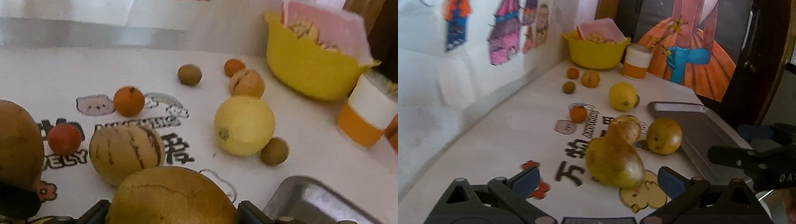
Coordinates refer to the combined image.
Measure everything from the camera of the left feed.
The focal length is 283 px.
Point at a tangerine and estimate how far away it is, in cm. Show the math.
Position in the image: (129, 101)
Edge pixels: (118, 113), (138, 89)
Size in the image = sqrt((138 - 118)^2 + (113 - 89)^2) = 31 px
Real size ≈ 2.9 cm
Distance = focal length * real size / size in the image = 283 * 2.9 / 31 = 26.5 cm
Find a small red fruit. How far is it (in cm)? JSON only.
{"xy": [65, 139], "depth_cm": 19.2}
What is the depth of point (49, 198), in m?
0.17
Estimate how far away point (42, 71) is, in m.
0.28
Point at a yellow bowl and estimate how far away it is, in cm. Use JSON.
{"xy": [303, 66], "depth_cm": 38.0}
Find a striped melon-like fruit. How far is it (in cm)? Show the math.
Position in the image: (127, 153)
Edge pixels: (92, 163), (157, 133)
Size in the image = sqrt((157 - 92)^2 + (163 - 133)^2) = 72 px
Real size ≈ 4.7 cm
Distance = focal length * real size / size in the image = 283 * 4.7 / 72 = 18.5 cm
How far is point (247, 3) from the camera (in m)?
0.43
